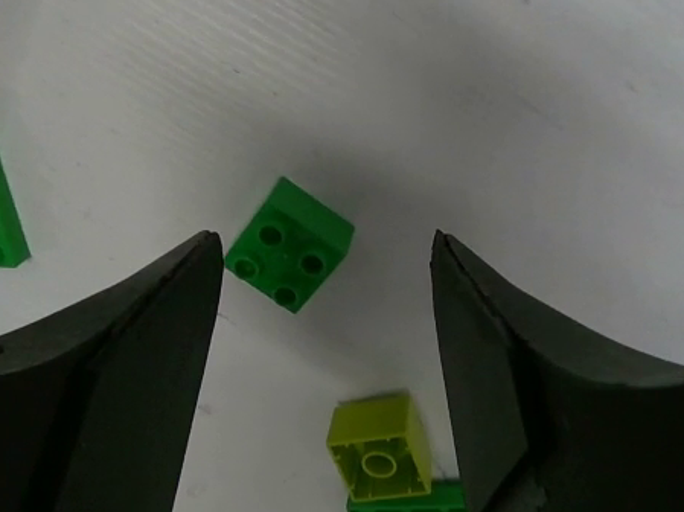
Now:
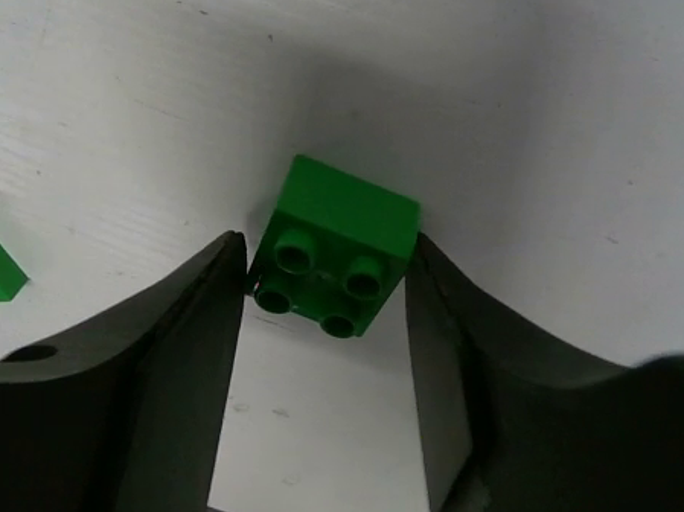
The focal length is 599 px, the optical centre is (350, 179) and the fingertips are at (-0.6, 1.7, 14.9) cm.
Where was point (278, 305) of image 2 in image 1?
[247, 273]
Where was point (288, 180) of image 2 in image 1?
[273, 189]
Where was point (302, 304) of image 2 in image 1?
[265, 274]
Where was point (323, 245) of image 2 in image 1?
[290, 233]
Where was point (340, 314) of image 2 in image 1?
[289, 286]
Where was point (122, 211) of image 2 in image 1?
[132, 203]
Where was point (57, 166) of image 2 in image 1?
[94, 162]
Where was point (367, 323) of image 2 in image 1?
[307, 297]
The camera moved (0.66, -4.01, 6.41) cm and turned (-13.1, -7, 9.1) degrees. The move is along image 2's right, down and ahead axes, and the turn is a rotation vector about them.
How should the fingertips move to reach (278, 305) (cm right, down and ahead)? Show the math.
In image 1: (247, 273)
Lens distortion: small
With the camera's turn undone = (247, 273) rotated by (13.1, 7, -9.1) degrees = (327, 144)
Shift in y = 144 − 305 = -161 px
Pixels from centre = 144 − 179 = -35 px
Depth = (focal length × move down − pixels from centre × move ahead) ÷ shift = (599 × (-4.01) − (-35) × 6.41) ÷ (-161) = (-2401.99 − (-224.35)) ÷ (-161) = -2177.64 ÷ (-161) = 13.5 cm
Right of the camera = (x − centre x) × depth ÷ focal length = (278 − 350) × 13.5 ÷ 599 = -1.6 cm
Down from the camera = (y − centre y) × depth ÷ focal length = (305 − 179) × 13.5 ÷ 599 = 2.8 cm
Offset = (right, down, depth) − fingertips = (-1.6, 2.8, 13.5) − (-0.6, 1.7, 14.9) = (-1.0, 1.1, -1.4) cm
Between the fingers? yes
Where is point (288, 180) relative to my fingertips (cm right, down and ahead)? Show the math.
In image 1: (273, 189)
Lens distortion: small
With the camera's turn undone = (273, 189) rotated by (13.1, 7, -9.1) degrees = (337, 58)
Shift in y = 58 − 180 = -122 px
Pixels from centre = 58 − 179 = -121 px
Depth = (focal length × move down − pixels from centre × move ahead) ÷ shift = (599 × (-4.01) − (-121) × 6.41) ÷ (-122) = (-2401.99 − (-775.61)) ÷ (-122) = -1626.38 ÷ (-122) = 13.3 cm
Right of the camera = (x − centre x) × depth ÷ focal length = (288 − 350) × 13.3 ÷ 599 = -1.4 cm
Down from the camera = (y − centre y) × depth ÷ focal length = (180 − 179) × 13.3 ÷ 599 = 0.0 cm
Offset = (right, down, depth) − fingertips = (-1.4, 0.0, 13.3) − (-0.6, 1.7, 14.9) = (-0.8, -1.7, -1.6) cm
Between the fingers? no
